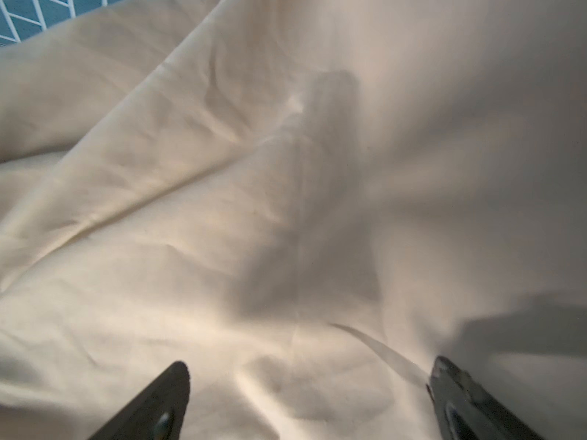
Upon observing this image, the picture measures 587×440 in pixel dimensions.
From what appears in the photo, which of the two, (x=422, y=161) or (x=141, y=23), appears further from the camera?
(x=141, y=23)

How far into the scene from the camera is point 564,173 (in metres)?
0.076

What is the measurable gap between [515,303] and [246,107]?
0.509 ft

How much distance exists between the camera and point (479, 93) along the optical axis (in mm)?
97

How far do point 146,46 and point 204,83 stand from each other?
0.064 m

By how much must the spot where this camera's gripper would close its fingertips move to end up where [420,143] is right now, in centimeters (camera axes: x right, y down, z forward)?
(5.6, -8.8, 2.3)

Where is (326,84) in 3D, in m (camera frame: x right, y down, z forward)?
(0.019, -0.072, 0.142)

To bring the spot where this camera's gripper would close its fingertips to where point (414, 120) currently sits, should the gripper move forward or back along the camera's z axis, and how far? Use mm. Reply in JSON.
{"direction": "forward", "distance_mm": 25}

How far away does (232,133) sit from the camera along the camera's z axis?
148mm

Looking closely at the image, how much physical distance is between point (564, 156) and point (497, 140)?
0.020m

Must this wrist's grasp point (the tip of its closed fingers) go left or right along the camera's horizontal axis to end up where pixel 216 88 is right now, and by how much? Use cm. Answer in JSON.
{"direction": "left", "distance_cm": 4.8}

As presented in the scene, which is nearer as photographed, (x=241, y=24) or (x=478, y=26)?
(x=478, y=26)

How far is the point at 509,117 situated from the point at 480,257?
5.0 centimetres

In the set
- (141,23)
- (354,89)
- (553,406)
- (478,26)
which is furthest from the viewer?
(141,23)

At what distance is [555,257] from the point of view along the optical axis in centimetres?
7.7

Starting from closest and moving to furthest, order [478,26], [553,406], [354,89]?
[553,406], [478,26], [354,89]

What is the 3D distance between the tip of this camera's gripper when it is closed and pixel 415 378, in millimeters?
57

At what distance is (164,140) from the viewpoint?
0.142 metres

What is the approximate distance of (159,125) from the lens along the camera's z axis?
0.471ft

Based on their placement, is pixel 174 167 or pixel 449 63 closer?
pixel 449 63

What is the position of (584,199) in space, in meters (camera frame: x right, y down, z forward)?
(0.090, -0.006, 0.072)

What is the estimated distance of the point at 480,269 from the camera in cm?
9.5

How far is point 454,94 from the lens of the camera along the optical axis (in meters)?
0.104

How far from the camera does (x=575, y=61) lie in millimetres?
75

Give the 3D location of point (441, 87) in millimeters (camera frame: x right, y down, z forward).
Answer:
(66, -55, 108)

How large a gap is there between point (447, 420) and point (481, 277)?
51 mm
